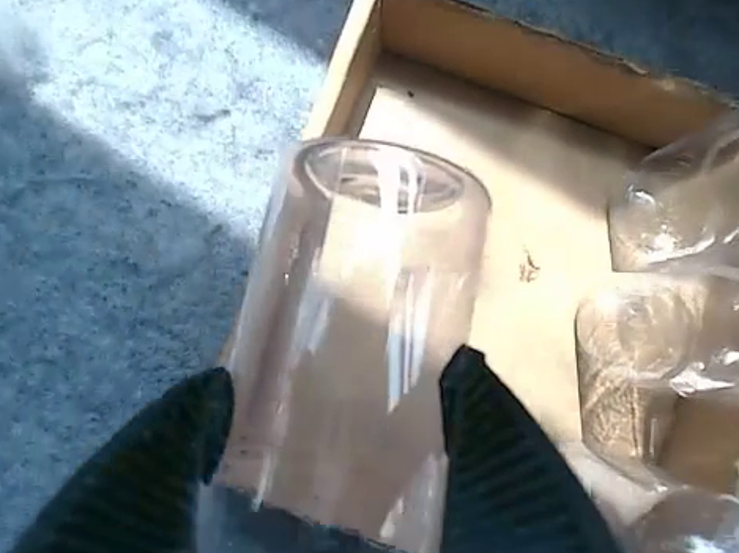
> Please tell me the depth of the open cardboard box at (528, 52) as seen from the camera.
Roughly 210 millimeters.
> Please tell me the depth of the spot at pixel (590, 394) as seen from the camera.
Roughly 242 millimeters.
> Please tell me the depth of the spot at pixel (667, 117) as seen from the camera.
Roughly 221 millimeters.
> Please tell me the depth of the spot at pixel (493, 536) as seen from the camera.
Roughly 90 millimeters.
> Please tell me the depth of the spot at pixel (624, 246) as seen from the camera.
Roughly 244 millimeters.
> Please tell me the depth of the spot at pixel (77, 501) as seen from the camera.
Roughly 88 millimeters.
